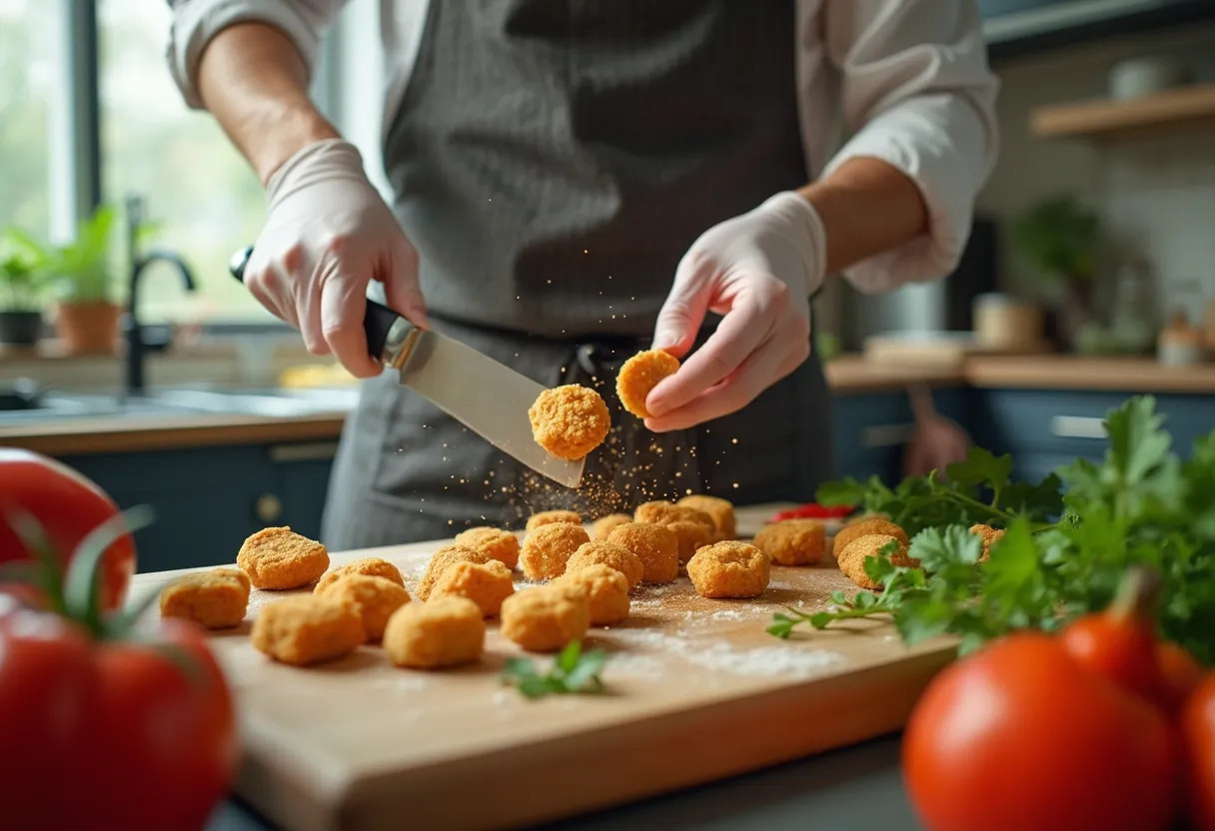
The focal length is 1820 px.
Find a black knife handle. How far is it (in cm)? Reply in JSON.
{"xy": [371, 316], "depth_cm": 126.5}
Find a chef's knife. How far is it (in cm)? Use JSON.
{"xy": [457, 384], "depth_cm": 125.2}
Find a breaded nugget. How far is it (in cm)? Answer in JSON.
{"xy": [308, 629], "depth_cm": 96.8}
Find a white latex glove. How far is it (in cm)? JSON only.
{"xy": [749, 307], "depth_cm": 125.1}
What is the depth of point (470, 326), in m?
1.434
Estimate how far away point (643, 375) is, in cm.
120.5
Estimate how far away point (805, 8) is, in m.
1.480
